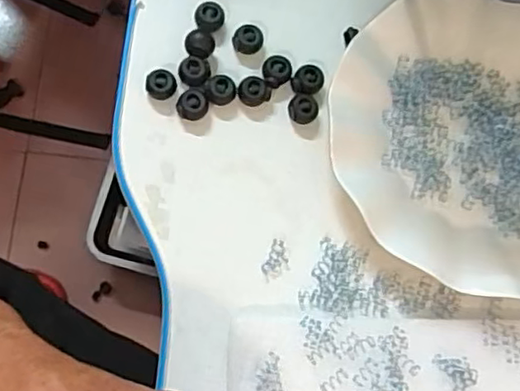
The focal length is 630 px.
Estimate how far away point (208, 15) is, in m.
0.377
